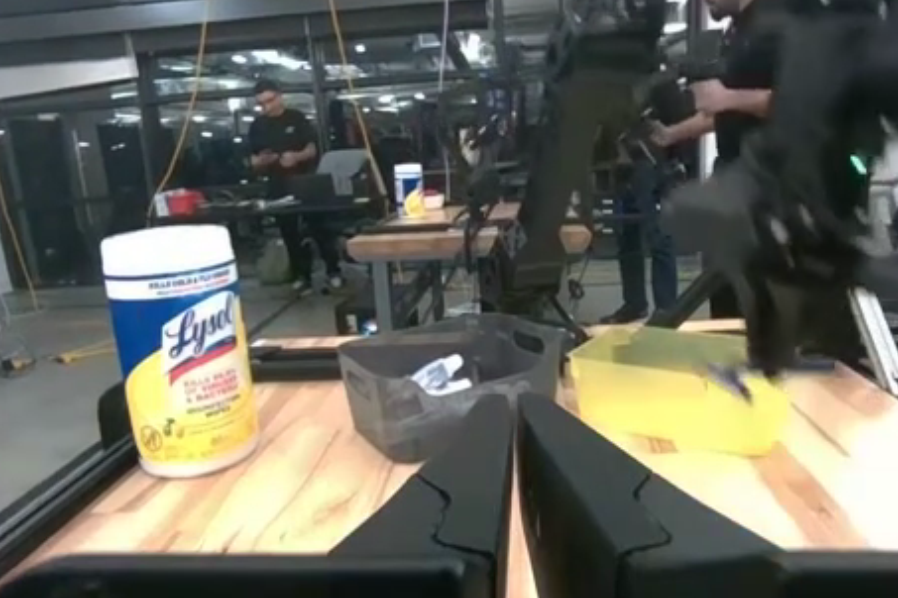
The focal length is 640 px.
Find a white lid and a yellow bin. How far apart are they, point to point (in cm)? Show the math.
White lid: pixel (165, 250), depth ≈ 53.9 cm
Yellow bin: pixel (649, 397), depth ≈ 57.4 cm
Offset across the image ≈ 43.7 cm
Depth offset = 57.4 - 53.9 = 3.5 cm
Straight-line distance = √(offset across the image² + depth offset²) = √(43.7² + 3.5²) = 43.8 cm
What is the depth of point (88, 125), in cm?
477.1
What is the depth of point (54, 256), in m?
4.884
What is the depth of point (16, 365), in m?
3.795
